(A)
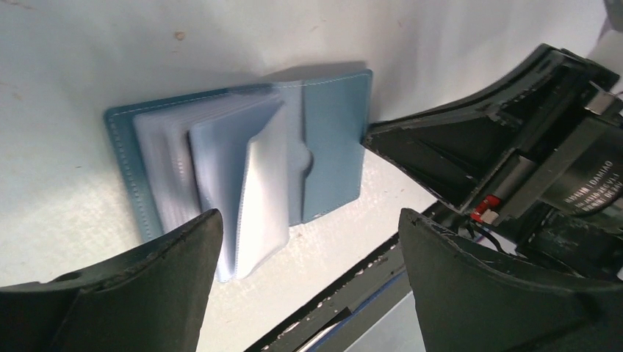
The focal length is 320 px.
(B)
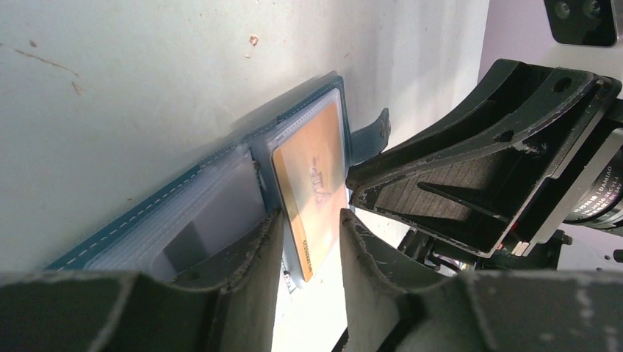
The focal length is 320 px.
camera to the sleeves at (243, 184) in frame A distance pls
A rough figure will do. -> Approx. 16 centimetres
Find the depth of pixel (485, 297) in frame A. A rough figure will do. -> Approx. 7 centimetres
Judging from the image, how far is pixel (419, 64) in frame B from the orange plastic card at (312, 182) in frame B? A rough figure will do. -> Approx. 20 centimetres
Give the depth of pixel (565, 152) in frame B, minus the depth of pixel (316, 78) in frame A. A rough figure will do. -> -4 centimetres
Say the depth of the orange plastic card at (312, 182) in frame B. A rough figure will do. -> Approx. 16 centimetres
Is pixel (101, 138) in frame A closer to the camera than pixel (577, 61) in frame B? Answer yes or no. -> Yes
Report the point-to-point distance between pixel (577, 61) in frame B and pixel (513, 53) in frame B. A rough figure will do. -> Approx. 45 centimetres
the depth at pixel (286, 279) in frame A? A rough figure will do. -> Approx. 27 centimetres
